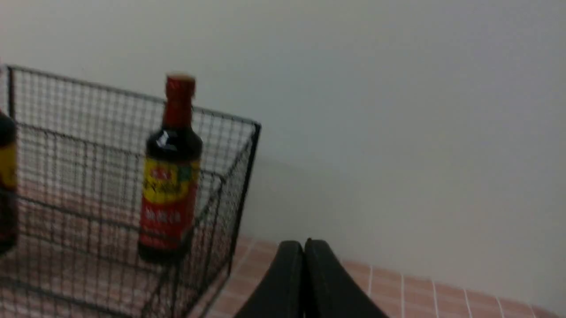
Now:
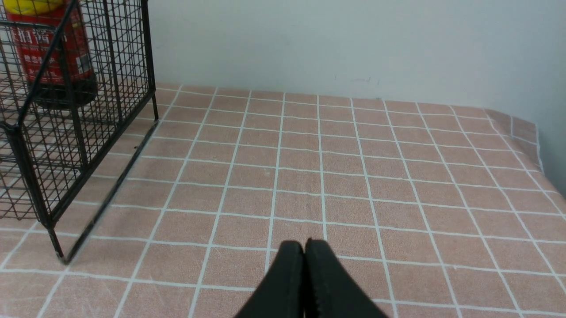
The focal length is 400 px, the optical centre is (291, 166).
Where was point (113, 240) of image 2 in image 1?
out of view
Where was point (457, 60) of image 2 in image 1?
[506, 260]
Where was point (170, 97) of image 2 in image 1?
[243, 252]
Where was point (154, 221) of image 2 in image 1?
out of view
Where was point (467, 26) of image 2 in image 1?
[516, 233]
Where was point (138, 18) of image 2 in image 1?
[232, 192]
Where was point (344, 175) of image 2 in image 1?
out of view
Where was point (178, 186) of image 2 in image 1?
out of view
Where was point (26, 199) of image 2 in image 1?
out of view
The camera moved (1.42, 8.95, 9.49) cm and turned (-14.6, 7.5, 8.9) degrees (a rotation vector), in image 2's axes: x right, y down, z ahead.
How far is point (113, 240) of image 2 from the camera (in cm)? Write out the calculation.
Same point in image 1: out of view, so can't triangulate
Depth by eye ≈ 36.8 cm
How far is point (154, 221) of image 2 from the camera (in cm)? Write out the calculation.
Same point in image 1: out of view, so can't triangulate
Depth by eye ≈ 39.2 cm
